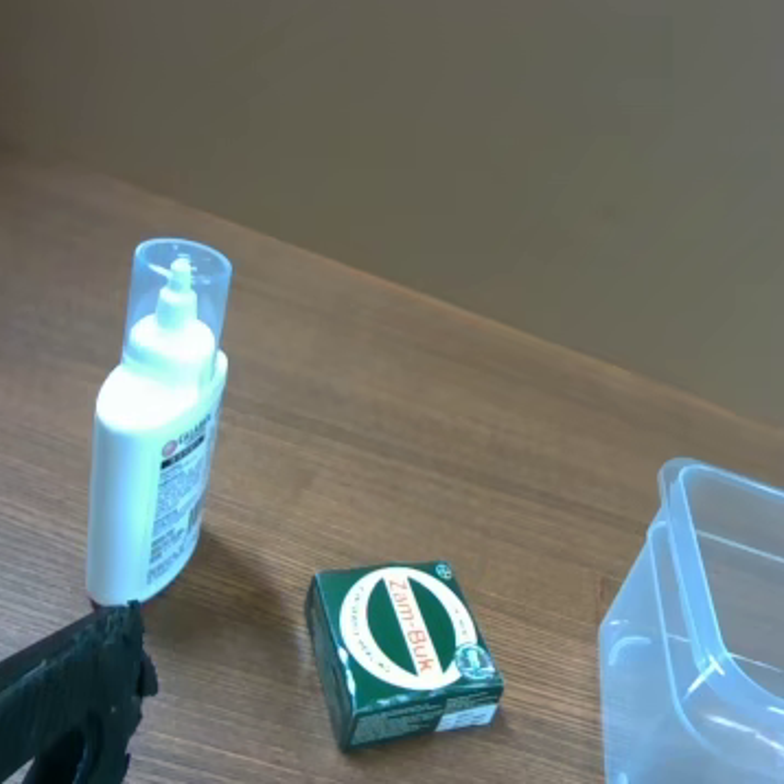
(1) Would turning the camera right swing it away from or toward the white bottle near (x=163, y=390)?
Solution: away from
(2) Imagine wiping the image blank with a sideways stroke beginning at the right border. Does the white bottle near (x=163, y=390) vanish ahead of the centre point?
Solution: no
